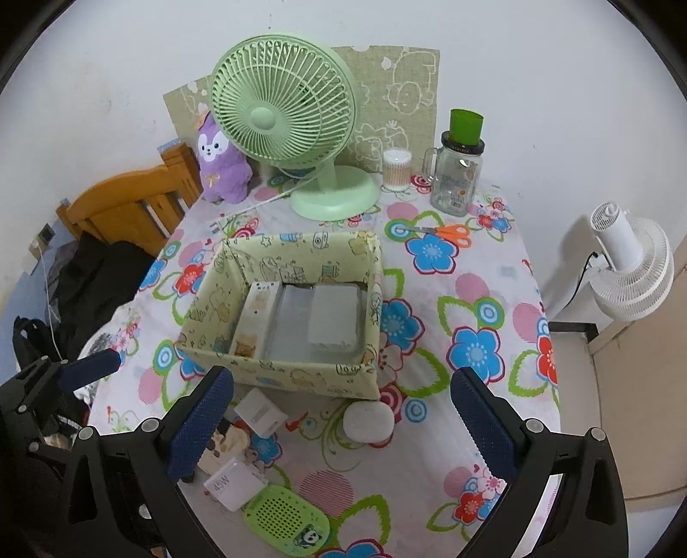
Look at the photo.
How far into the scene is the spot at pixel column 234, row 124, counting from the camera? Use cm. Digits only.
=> 28.4
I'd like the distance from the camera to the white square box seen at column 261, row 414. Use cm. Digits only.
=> 25.3
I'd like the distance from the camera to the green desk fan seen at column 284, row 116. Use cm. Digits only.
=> 26.0
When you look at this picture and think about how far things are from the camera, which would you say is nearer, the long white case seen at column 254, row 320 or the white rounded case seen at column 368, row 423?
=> white rounded case
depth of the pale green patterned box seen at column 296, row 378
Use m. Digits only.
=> 0.215
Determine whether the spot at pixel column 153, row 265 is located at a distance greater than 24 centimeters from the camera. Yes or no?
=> Yes
